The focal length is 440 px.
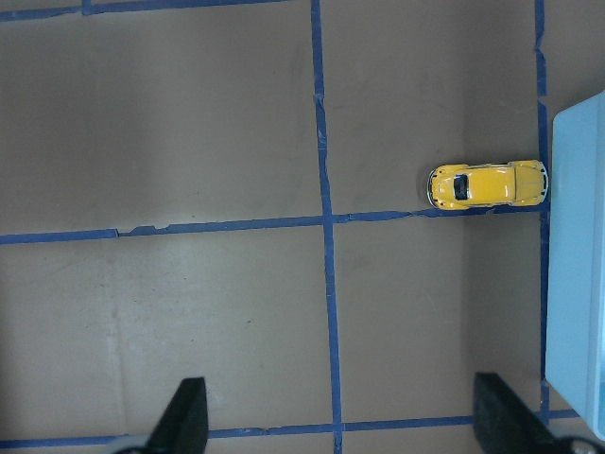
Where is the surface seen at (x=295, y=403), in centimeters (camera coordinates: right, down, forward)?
(-1.5, 20.4, 49.8)

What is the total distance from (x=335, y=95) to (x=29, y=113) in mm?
328

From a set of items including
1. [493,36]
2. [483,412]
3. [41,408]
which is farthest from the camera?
[41,408]

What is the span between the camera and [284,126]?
469 mm

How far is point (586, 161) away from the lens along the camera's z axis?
0.40m

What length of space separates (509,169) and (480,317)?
0.17 meters

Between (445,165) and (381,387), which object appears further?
(381,387)

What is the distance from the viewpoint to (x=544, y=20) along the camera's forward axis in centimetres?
45.8

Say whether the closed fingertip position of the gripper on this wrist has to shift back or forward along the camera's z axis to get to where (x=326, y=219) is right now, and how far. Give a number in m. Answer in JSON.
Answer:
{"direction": "forward", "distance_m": 0.319}

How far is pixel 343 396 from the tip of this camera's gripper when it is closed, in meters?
0.36

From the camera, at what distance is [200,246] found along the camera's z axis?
1.579 ft

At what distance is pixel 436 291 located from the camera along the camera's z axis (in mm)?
486

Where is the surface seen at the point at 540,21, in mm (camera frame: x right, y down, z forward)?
(244, -214, 458)

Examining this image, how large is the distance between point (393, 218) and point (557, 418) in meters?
0.30

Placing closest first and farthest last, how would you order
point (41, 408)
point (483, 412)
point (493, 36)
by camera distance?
point (483, 412), point (493, 36), point (41, 408)

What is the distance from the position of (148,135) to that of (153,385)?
28.0 cm

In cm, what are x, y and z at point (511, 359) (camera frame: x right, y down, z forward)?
(23.0, 15.3, 49.2)

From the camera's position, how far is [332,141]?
471 millimetres

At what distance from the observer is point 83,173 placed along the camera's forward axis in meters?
0.47

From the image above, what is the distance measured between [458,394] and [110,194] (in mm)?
449

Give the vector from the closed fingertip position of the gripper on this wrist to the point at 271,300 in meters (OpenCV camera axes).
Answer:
(-0.051, 0.025, 0.327)

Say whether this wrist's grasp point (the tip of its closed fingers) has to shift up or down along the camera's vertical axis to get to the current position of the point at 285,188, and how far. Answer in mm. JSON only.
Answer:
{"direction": "up", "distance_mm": 98}

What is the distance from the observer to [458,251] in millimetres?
482

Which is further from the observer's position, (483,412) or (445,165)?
(445,165)

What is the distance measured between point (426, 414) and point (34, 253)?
1.562ft

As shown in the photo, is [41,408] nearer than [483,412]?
No

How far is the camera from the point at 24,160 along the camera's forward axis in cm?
47.2
